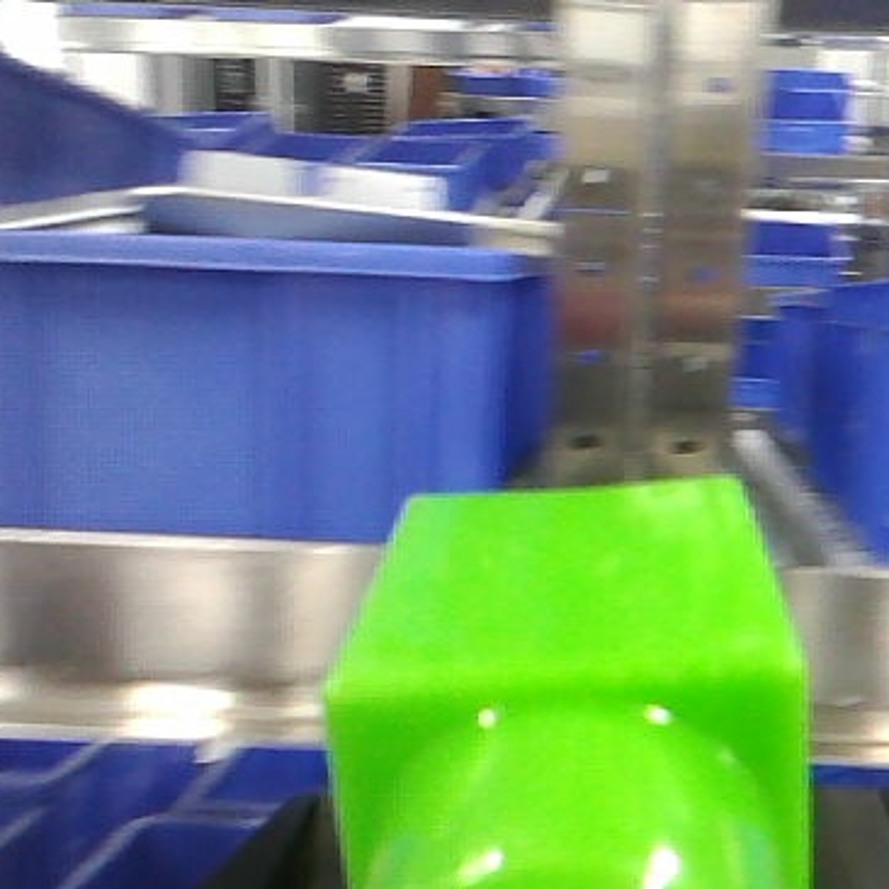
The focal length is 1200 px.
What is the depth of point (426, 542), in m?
0.11
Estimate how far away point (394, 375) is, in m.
0.62
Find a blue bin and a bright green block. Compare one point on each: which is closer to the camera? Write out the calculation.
Blue bin: pixel (40, 377), depth ≈ 60.6 cm
Bright green block: pixel (564, 698), depth ≈ 8.5 cm
Comparison: 8.5 < 60.6
Answer: bright green block
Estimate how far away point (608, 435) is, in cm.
68.0
